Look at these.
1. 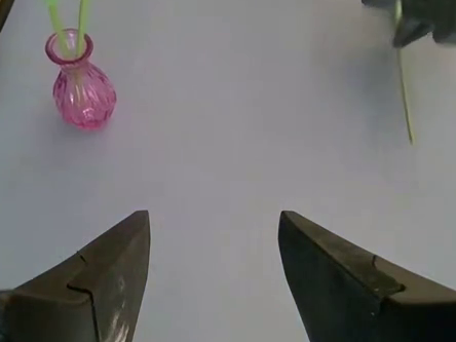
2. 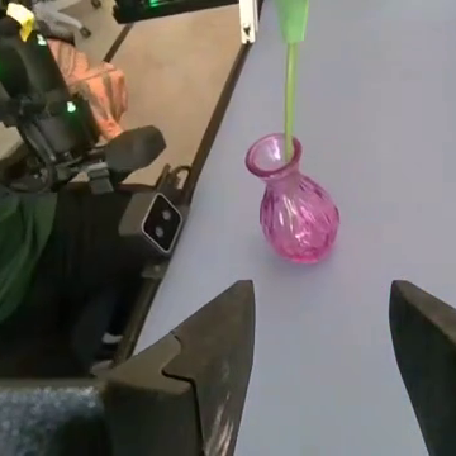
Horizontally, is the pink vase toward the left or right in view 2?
right
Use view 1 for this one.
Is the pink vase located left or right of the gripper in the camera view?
left
